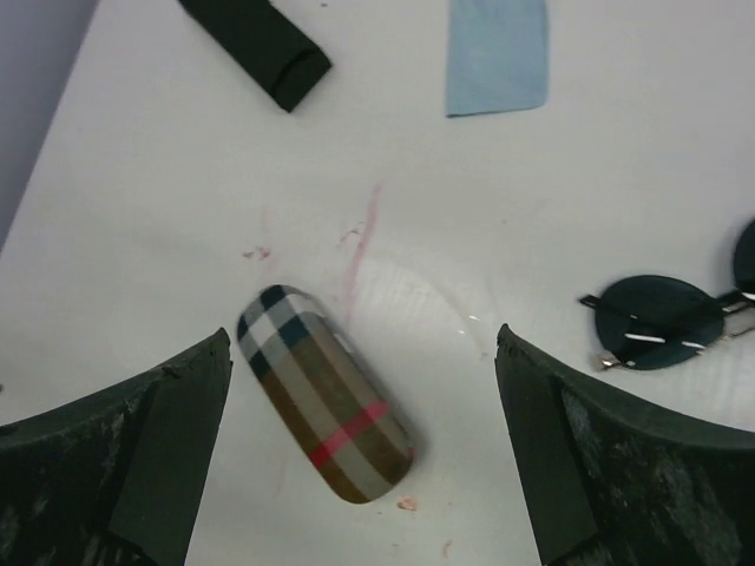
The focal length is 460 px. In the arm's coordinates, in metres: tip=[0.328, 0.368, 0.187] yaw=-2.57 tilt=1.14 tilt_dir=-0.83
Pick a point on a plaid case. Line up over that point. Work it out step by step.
Plaid case: pixel (310, 372)
Going straight down, the gripper lands at: (459, 371)
Gap right in the image ≈ -0.087 m
Gap up in the image ≈ 0.000 m
Image right, in the arm's axes = (cos(yaw), sin(yaw)) = (cos(-2.57), sin(-2.57)) = (-0.841, -0.541)
Image up, in the arm's axes = (-sin(yaw), cos(yaw)) = (0.541, -0.841)
Move = gap right · image right + gap up · image up = -0.087 · (-0.841, -0.541) + 0.000 · (0.541, -0.841) = (0.073, 0.047) m
Goal = tip + move = (0.328, 0.368) + (0.073, 0.047) = (0.401, 0.415) m
Distance to move = √(0.073² + 0.047²) = 0.087 m
Lined up already (within 0.02 m)? 0.087 ≥ 0.02, so no
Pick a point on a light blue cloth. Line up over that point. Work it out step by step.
Light blue cloth: pixel (497, 73)
Going straight down, the gripper lands at: (459, 371)
Gap right in the image ≈ 0.040 m
Gap up in the image ≈ 0.205 m
Image right, in the arm's axes = (cos(yaw), sin(yaw)) = (cos(-2.57), sin(-2.57)) = (-0.841, -0.541)
Image up, in the arm's axes = (-sin(yaw), cos(yaw)) = (0.541, -0.841)
Move = gap right · image right + gap up · image up = 0.040 · (-0.841, -0.541) + 0.205 · (0.541, -0.841) = (0.077, -0.194) m
Goal = tip + move = (0.328, 0.368) + (0.077, -0.194) = (0.405, 0.174) m
Distance to move = √(0.077² + (-0.194)²) = 0.209 m
Lined up already (within 0.02 m)? 0.209 ≥ 0.02, so no
